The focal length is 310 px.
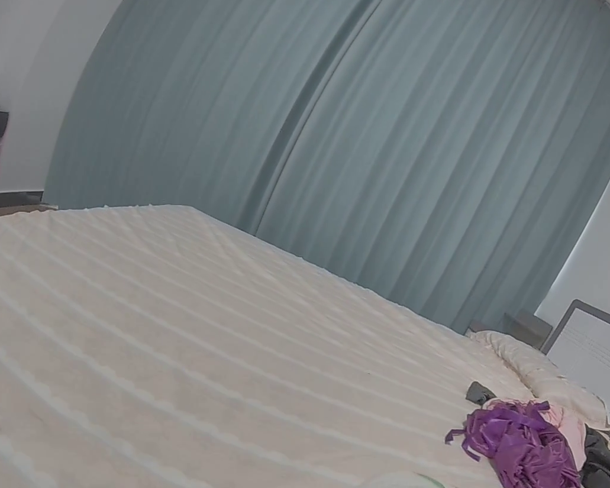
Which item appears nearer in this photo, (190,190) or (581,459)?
(581,459)

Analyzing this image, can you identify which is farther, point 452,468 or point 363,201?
point 363,201

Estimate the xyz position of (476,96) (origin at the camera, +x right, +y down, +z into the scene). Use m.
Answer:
(0.854, -0.853, 1.475)

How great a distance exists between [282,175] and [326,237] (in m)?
0.40

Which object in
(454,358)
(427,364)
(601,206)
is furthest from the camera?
(601,206)

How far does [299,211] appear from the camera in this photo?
1672 mm

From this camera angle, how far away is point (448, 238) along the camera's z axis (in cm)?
154.3

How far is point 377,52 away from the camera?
1.56 m

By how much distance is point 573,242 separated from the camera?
1.43m

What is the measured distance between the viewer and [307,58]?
5.285 feet

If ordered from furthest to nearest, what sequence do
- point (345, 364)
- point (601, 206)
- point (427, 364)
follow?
point (601, 206) → point (427, 364) → point (345, 364)

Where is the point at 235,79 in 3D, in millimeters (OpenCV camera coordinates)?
(-405, -890, 1679)

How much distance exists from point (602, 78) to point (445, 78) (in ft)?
3.58

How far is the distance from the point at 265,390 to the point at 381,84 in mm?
1614

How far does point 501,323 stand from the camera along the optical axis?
1585mm

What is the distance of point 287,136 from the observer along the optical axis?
165.7cm

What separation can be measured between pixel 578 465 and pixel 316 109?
5.844 feet

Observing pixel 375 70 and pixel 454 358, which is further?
pixel 375 70

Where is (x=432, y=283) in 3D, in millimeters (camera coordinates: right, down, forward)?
(688, 196, 1573)

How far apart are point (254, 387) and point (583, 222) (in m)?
2.04

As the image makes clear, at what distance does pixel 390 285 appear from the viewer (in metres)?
1.61

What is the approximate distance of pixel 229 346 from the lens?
19.50 inches

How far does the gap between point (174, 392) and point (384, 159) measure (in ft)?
4.89
